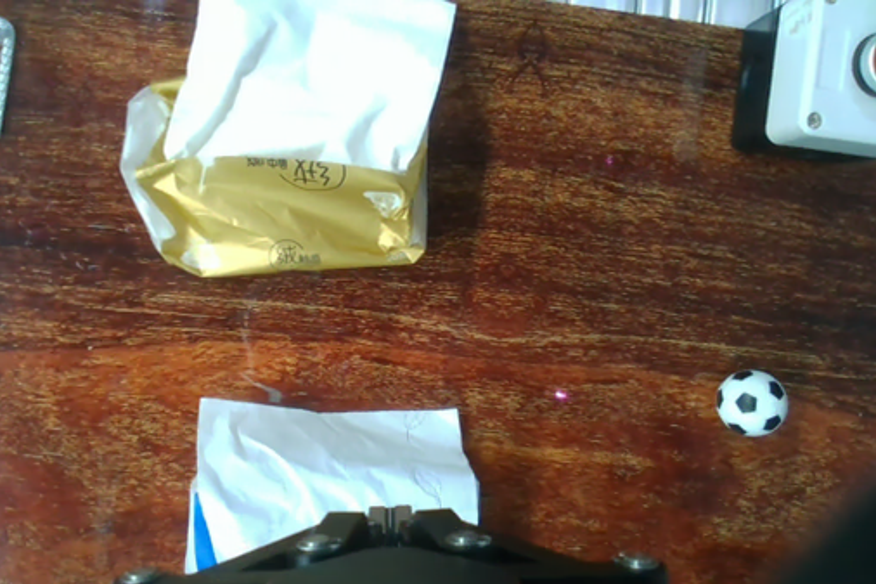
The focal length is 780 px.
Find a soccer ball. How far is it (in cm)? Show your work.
Pixel: (752, 399)
Opposite edges: (752, 371), (752, 435)
Size in pixels = 435 - 371 = 64 px
Real size ≈ 3.4 cm
Depth = focal length × real size / size in pixels = 780 × 3.4 / 64 = 41.4 cm
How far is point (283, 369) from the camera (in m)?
0.42
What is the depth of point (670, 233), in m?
0.44
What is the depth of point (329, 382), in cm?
42.3
